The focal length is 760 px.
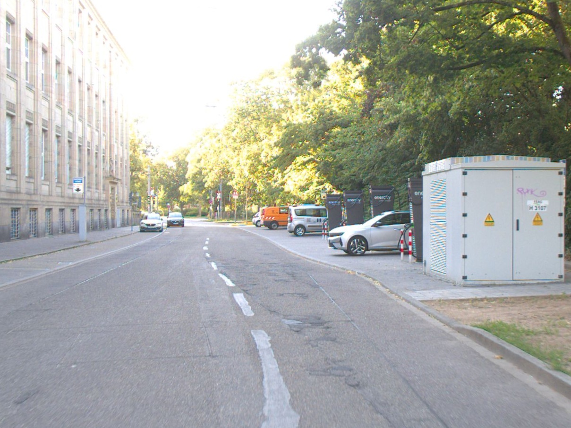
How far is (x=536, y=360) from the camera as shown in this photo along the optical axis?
7334 millimetres

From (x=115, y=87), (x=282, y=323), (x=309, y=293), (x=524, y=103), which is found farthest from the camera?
(x=115, y=87)

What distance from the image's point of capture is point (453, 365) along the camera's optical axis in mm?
7511

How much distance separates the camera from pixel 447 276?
16277 mm

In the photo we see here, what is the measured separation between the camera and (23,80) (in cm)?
3728

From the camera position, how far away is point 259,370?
7197 mm

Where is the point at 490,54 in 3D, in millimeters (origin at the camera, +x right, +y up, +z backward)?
(5531, 4095, -20426)

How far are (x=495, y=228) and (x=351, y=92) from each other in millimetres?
30965

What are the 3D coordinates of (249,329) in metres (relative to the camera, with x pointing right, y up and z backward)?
(-0.45, -1.41, -9.75)

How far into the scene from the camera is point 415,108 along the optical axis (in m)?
23.6

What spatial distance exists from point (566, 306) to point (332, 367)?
18.1 ft

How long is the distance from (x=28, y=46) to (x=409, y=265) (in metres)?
27.4

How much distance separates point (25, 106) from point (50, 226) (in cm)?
777

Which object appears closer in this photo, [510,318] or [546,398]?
[546,398]

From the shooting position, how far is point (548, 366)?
6.98m

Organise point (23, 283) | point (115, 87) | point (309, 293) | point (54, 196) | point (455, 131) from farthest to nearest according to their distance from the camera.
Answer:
point (115, 87)
point (54, 196)
point (455, 131)
point (23, 283)
point (309, 293)

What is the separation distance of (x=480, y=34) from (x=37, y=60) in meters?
27.2

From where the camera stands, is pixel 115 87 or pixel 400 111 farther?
pixel 115 87

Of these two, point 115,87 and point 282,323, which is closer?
point 282,323

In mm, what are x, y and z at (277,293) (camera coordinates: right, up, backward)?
(-134, -1398, -14017)

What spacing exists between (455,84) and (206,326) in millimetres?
17299

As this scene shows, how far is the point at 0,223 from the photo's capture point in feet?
109

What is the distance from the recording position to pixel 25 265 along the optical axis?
22202mm
